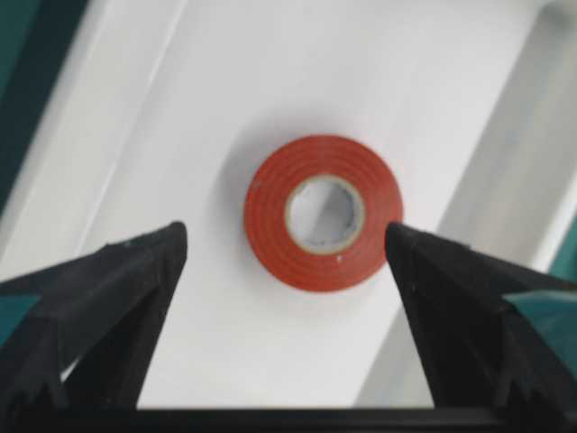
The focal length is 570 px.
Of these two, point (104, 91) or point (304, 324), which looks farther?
point (304, 324)

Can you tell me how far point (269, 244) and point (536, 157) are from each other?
13.2 cm

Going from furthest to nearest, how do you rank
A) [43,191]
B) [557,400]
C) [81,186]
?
1. [81,186]
2. [43,191]
3. [557,400]

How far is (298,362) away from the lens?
0.287 meters

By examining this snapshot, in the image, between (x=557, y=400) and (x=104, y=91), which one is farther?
(x=104, y=91)

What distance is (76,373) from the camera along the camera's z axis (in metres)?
0.125

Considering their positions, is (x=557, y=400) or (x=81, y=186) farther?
(x=81, y=186)

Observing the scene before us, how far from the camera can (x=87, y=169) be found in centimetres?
26.5

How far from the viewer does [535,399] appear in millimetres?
88

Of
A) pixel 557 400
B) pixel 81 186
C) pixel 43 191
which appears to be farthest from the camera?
pixel 81 186

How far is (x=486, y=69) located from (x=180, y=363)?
0.208m

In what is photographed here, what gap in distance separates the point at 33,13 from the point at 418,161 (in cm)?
19.5

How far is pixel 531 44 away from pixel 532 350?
23.1cm

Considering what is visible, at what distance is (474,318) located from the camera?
107 millimetres

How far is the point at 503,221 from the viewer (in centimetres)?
27.1

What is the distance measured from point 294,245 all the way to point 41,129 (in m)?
0.119

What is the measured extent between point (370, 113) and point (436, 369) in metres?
0.170

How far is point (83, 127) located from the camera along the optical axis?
0.824 ft

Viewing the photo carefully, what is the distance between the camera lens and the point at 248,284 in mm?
282

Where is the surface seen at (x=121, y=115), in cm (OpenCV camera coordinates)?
(-7.4, -4.5, 26.7)

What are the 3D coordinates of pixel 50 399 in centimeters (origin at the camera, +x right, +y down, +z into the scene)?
(-3.5, 2.9, 8.8)

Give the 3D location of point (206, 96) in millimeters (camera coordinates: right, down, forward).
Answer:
(-35, -55, 272)

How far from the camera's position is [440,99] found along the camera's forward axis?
27.9 cm
